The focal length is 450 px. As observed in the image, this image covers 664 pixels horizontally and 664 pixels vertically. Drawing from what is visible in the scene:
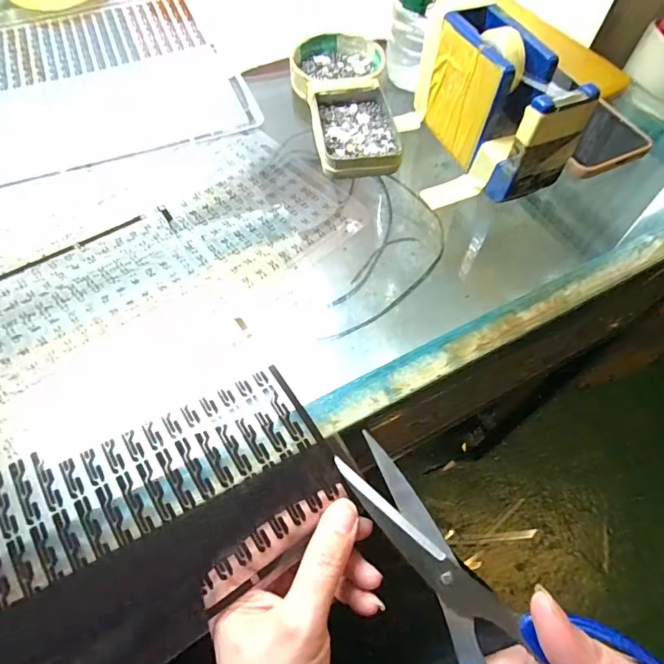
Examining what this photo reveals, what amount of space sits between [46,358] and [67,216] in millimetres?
115

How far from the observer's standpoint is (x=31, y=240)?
0.975ft

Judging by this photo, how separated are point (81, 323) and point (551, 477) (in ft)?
3.088

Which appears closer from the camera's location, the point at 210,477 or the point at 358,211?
the point at 210,477

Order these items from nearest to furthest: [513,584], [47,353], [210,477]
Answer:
[210,477]
[47,353]
[513,584]

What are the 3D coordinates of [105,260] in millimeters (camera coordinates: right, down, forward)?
(-146, -46, 289)

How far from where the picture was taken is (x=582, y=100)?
0.263 meters

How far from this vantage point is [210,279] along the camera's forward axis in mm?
285

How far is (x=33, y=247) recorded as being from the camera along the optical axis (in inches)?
11.60

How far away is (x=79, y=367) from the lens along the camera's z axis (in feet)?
0.819

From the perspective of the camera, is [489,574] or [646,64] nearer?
[646,64]

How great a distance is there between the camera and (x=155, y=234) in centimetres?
30.2

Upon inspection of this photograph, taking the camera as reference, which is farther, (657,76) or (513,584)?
(513,584)

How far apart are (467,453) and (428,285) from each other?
22.99 inches

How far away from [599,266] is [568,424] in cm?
77.3

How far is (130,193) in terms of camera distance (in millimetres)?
322

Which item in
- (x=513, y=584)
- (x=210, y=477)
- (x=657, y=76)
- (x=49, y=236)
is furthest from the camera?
(x=513, y=584)

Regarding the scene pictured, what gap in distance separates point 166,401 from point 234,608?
10.6cm

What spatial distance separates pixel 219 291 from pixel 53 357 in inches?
3.88

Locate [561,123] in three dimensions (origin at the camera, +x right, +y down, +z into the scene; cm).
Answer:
(13.8, -12.5, 26.9)

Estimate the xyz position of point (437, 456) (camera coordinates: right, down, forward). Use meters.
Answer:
(0.217, 0.257, 0.927)

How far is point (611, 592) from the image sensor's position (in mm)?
821

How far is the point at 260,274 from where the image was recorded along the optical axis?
0.288 m
